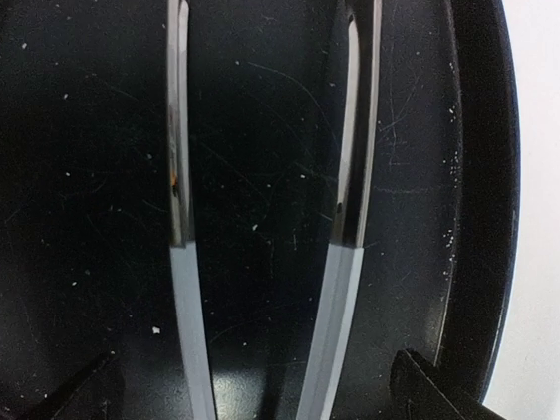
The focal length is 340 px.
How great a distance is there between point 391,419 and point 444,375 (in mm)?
33

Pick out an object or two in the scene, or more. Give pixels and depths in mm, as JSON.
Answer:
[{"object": "black tray", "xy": [475, 161], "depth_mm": 133}]

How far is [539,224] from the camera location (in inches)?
6.10

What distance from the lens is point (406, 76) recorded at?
0.131 m

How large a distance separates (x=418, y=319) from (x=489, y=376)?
4.5 cm

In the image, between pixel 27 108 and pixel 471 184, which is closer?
pixel 27 108

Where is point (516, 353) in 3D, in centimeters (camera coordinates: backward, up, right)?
(-15.6, -8.4, 13.9)

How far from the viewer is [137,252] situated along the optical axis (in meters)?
0.110

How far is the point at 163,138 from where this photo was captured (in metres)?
0.111

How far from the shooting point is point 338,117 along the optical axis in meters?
0.124

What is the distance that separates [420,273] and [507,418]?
0.142m

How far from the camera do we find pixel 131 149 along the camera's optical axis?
0.356ft

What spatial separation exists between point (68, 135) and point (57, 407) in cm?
8.8

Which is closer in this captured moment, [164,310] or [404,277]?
[164,310]

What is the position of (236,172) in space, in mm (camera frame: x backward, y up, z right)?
(-117, 13, -15)

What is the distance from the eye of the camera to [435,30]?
0.442ft

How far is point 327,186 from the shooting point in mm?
124
